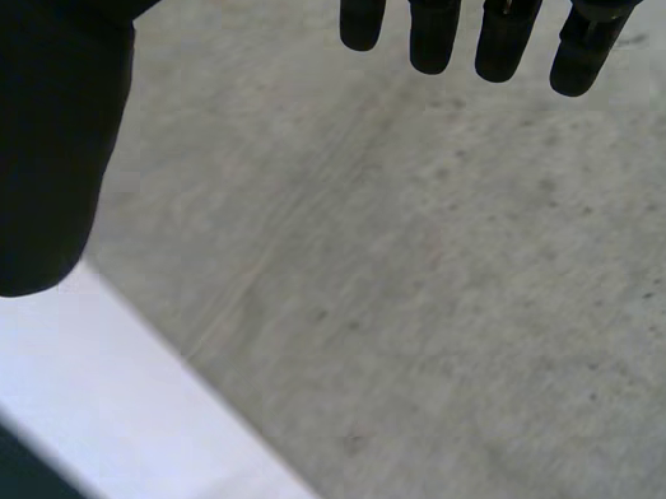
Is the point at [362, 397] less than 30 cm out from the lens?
No.
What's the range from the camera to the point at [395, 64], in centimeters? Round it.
57 cm.
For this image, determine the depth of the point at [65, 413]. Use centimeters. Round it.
39 cm.
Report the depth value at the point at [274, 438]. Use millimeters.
554 mm.
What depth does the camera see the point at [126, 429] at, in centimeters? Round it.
42 cm.
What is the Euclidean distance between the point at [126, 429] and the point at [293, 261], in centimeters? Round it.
24 cm.
